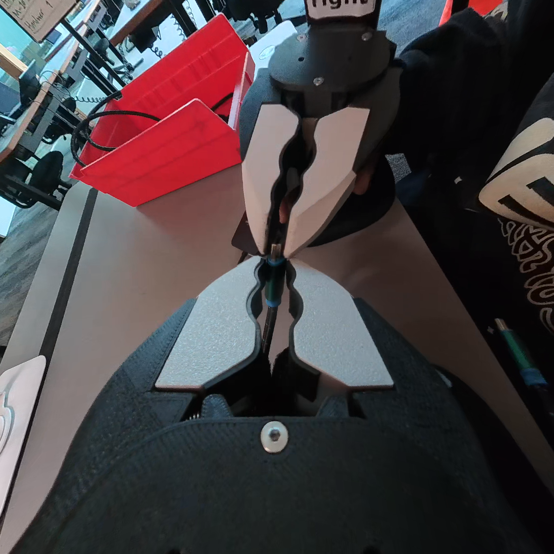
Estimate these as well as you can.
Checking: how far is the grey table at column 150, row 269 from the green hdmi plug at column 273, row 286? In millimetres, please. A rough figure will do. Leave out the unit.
299

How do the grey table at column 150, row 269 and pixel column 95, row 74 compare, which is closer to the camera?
grey table at column 150, row 269

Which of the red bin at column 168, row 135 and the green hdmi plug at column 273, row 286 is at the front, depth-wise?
green hdmi plug

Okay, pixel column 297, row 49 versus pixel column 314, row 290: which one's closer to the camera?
pixel column 314, row 290

